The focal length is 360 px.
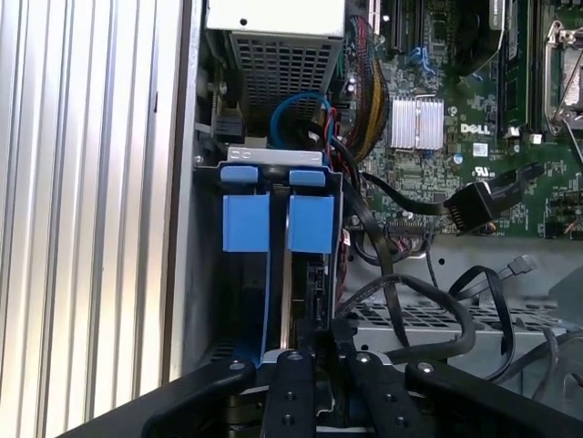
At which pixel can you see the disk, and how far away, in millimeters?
(289, 284), 173 millimeters

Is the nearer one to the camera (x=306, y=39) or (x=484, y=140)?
(x=306, y=39)

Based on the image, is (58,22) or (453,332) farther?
(58,22)

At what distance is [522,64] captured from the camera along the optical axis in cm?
28.7

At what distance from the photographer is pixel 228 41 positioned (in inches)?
6.66

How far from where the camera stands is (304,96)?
221 mm

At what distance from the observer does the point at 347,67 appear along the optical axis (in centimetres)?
28.6

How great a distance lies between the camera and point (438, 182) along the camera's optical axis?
307 millimetres

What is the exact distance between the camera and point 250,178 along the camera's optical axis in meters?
0.164

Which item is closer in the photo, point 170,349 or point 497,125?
point 170,349

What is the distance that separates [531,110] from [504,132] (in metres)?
0.032

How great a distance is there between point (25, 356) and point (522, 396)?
1.226 ft

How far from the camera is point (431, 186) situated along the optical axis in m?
0.307

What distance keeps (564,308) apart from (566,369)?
0.327 ft

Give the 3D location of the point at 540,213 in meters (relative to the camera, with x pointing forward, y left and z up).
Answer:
(0.311, -0.217, 0.009)

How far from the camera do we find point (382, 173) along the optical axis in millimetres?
306

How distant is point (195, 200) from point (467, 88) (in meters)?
0.267

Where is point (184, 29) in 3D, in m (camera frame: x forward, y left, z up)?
(0.156, 0.047, 0.085)
